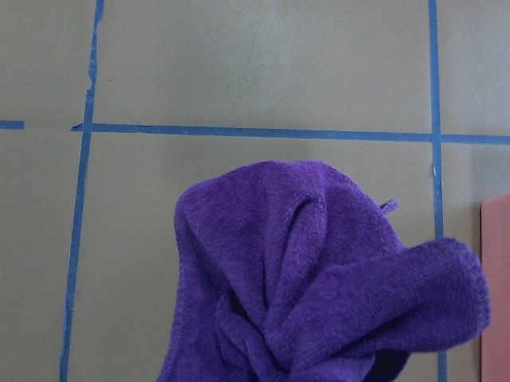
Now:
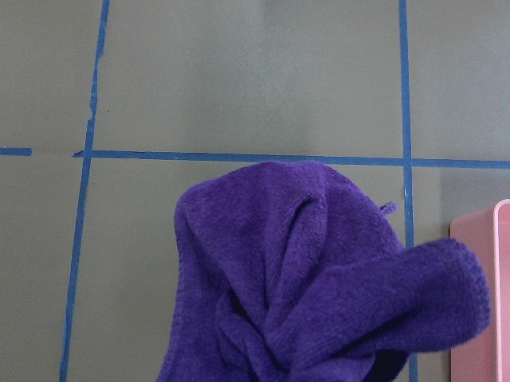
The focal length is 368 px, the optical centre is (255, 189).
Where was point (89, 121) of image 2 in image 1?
[89, 91]
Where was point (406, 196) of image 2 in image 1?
[434, 174]
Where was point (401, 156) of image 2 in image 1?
[429, 131]
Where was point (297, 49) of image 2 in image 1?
[317, 14]
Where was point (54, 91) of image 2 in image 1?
[48, 58]
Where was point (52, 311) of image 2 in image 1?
[51, 300]
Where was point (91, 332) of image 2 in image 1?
[94, 322]
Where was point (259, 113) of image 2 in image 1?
[276, 84]
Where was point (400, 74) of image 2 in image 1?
[428, 43]
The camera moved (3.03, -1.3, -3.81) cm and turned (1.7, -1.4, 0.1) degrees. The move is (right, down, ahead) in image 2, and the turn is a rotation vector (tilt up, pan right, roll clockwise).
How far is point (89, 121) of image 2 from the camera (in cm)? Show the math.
Match in image 1: (89, 91)
Lens distortion: small
With the camera's turn undone = (89, 91) rotated by (-1.7, 1.4, -0.1) degrees = (101, 104)
Shift in y = 104 - 121 = -17 px
Pixels from centre = 104 - 189 = -85 px
Depth = (focal length · move down - pixels from centre · move ahead) / shift = (368 · (-1.3) - (-85) · (-3.81)) / (-17) = (-478.4 - 323.85) / (-17) = -802.25 / (-17) = 47.2 cm
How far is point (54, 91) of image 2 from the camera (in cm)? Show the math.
Match in image 1: (48, 58)
Lens distortion: small
With the camera's turn undone = (48, 58) rotated by (-1.7, 1.4, -0.1) degrees = (61, 72)
Shift in y = 72 - 91 = -19 px
Pixels from centre = 72 - 189 = -117 px
Depth = (focal length · move down - pixels from centre · move ahead) / shift = (368 · (-1.3) - (-117) · (-3.81)) / (-19) = (-478.4 - 445.77) / (-19) = -924.17 / (-19) = 48.6 cm
